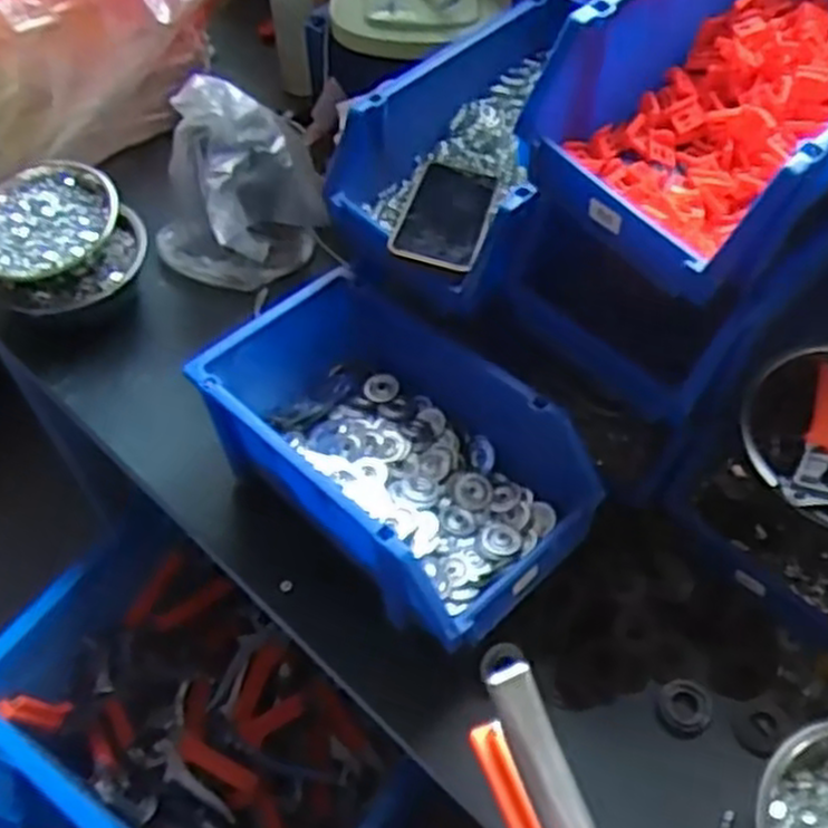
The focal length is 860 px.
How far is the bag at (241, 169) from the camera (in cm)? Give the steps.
Endpoints: (229, 81), (229, 289)
True span ≈ 23.5 cm
Span in the image = 289 - 81 = 208 px
Distance from the camera = focal length * true span / span in the image = 860 * 23.5 / 208 = 97.2 cm
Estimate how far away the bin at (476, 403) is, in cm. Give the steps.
Endpoints: (262, 315), (543, 580)
True span ≈ 35.7 cm
Span in the image = sqrt((543 - 262)^2 + (580 - 315)^2) = 386 px
Distance from the camera = focal length * true span / span in the image = 860 * 35.7 / 386 = 79.5 cm
